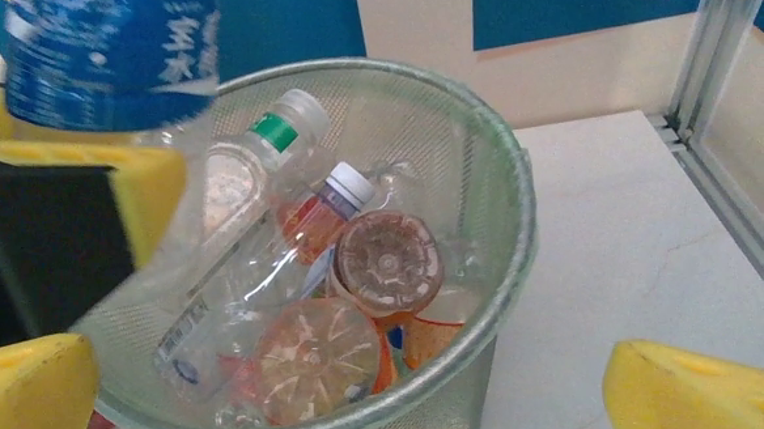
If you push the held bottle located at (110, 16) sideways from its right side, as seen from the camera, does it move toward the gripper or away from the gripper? away from the gripper
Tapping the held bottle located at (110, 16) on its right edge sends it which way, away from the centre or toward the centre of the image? away from the centre
